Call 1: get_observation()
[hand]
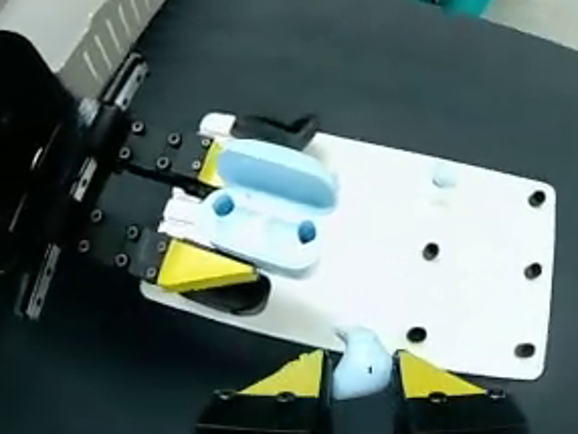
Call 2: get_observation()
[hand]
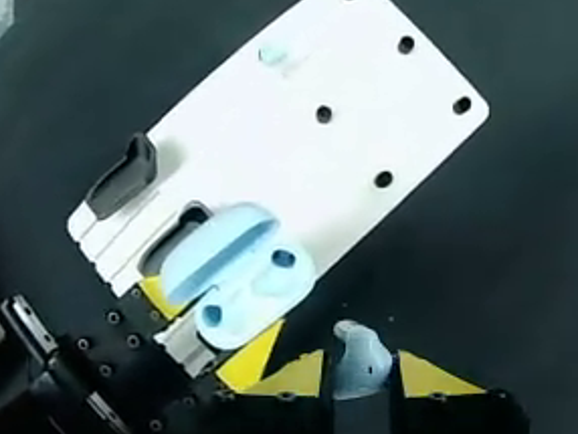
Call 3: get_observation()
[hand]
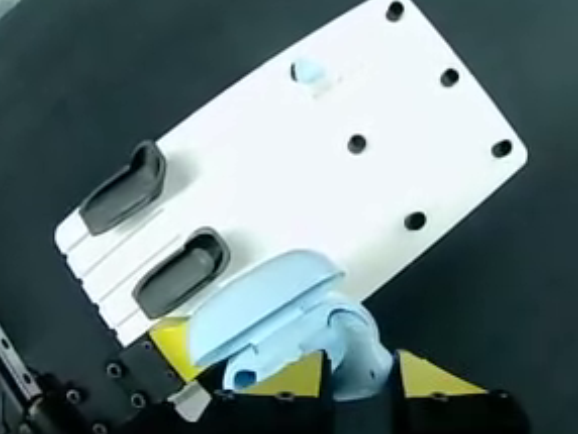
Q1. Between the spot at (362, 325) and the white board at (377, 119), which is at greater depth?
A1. The farther one is the white board at (377, 119).

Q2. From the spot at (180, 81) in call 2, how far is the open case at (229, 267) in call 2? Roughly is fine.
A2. Approximately 20 cm.

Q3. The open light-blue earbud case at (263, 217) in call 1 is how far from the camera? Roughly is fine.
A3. 16 cm.

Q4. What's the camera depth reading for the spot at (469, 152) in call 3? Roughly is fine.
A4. Close to 26 cm.

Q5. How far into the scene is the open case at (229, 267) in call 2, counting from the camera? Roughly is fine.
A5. About 15 cm from the camera.

